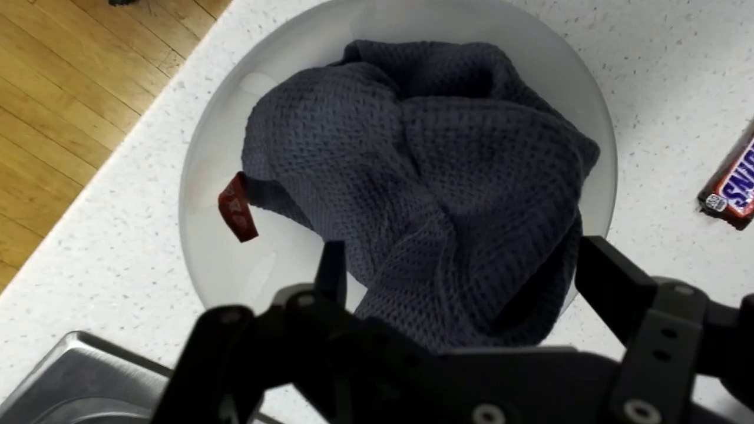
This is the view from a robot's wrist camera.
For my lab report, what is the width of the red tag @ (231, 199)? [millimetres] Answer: My estimate is 13 millimetres.
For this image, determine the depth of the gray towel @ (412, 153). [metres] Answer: Approximately 0.178 metres.
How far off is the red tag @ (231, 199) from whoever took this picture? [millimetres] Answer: 207 millimetres from the camera.
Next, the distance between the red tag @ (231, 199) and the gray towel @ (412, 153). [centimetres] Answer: They're about 9.2 centimetres apart.
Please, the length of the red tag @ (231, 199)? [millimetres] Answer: around 29 millimetres
